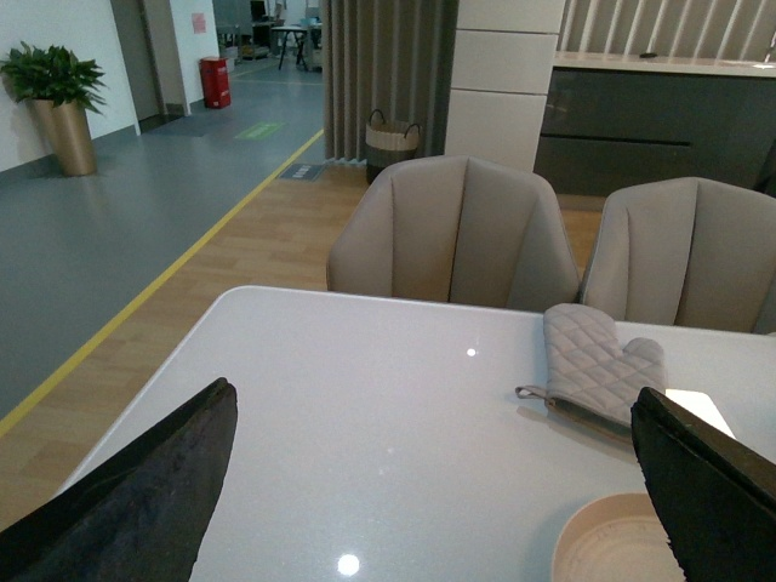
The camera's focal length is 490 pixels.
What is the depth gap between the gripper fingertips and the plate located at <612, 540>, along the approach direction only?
186 millimetres.
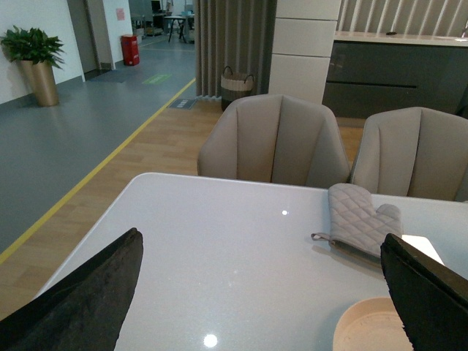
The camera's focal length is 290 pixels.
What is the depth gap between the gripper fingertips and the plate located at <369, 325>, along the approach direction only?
186 millimetres.
